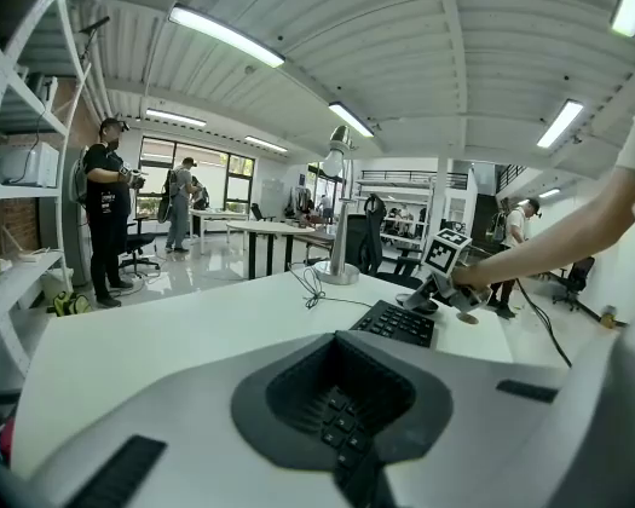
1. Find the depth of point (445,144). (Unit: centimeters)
307 cm.
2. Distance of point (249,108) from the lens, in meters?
2.85 m.
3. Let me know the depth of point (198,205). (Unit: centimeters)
397 cm.
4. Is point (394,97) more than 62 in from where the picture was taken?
Yep.
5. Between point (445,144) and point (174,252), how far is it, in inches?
234 in.
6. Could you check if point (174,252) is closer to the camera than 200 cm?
Nope.
